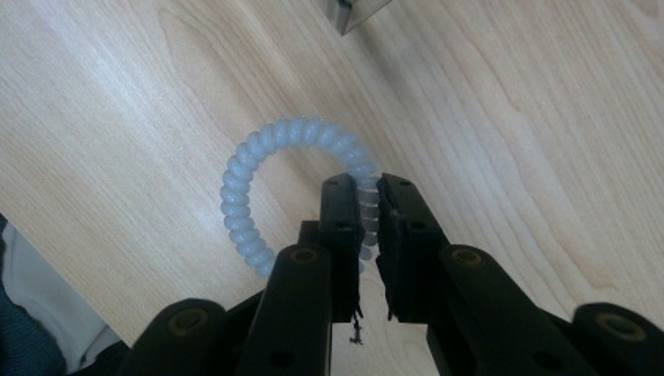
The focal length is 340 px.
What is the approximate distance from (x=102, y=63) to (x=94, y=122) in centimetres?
2.9

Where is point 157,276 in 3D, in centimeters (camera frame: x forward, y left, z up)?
(18.5, 9.5, -4.9)

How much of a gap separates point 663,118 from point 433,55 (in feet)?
0.49

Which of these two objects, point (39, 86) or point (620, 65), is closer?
point (39, 86)

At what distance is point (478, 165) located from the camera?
0.20 m

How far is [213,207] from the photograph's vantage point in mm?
183

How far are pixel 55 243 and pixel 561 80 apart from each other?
0.29m

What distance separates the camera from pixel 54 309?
0.799 feet

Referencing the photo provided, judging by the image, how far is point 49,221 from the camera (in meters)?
0.17

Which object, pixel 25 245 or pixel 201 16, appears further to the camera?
pixel 25 245

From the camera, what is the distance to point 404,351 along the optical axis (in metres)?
0.21

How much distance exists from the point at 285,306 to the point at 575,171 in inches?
8.39

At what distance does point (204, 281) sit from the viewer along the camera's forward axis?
0.619ft

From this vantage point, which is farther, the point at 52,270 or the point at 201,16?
the point at 52,270

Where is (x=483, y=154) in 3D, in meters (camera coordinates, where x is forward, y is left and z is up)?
(0.194, -0.087, 0.019)

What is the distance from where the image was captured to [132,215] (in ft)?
0.59

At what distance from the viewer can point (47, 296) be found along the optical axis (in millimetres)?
238

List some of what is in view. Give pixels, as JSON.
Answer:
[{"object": "pale spiral hair tie", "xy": [267, 168]}]
